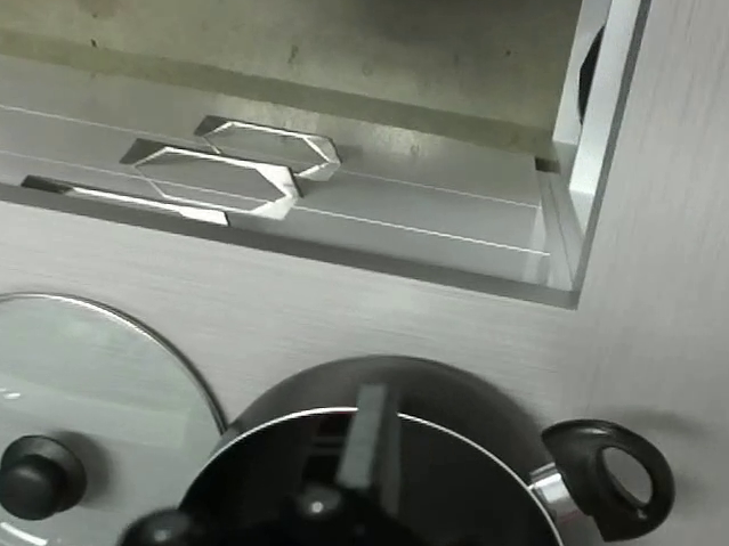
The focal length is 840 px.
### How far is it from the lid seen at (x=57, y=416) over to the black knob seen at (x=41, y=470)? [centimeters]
~4.8 cm

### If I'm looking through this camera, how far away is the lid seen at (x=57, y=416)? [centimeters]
Around 59.1 cm.

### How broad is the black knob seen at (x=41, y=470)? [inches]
The black knob seen at (x=41, y=470): about 2.2 in.

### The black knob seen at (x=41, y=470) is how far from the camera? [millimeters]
It's about 555 mm away.

